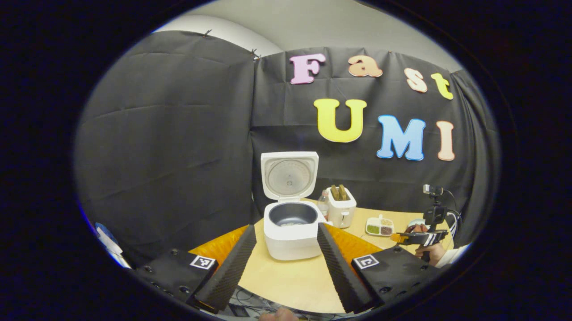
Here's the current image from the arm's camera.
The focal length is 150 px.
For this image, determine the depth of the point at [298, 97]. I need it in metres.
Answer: 0.982 metres
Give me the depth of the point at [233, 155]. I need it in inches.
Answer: 39.7 inches
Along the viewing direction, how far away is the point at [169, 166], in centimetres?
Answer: 58.1 centimetres
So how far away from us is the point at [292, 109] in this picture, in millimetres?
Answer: 1015 millimetres
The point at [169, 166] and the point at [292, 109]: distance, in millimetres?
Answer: 943 millimetres
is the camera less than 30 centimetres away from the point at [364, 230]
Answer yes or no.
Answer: no
